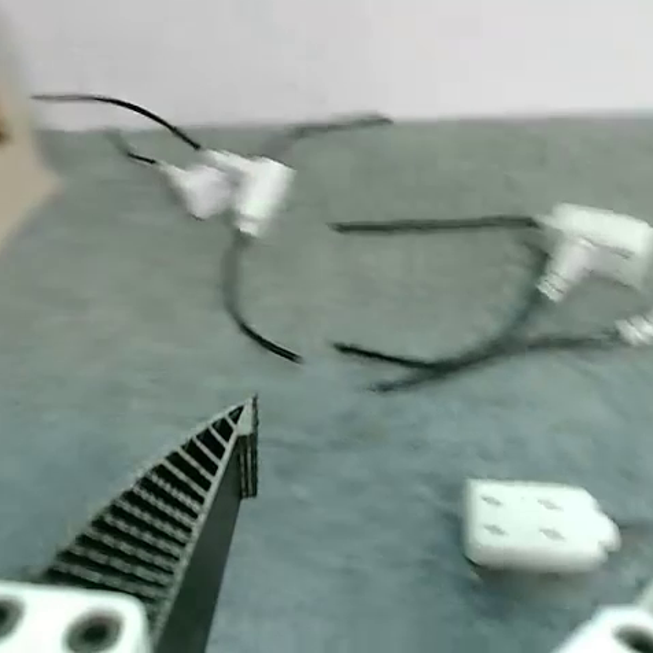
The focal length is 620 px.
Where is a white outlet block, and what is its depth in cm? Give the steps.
Location: (541, 528)
Edge pixels: (464, 523), (618, 531)
Apparent size = √((618 − 464)² + (531 − 523)²) = 154 px
Real size ≈ 5.9 cm
Distance = focal length × real size / apparent size = 620 × 5.9 / 154 = 23.8 cm
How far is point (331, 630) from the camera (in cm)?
24.7
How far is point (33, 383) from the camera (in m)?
0.361
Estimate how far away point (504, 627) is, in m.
0.238
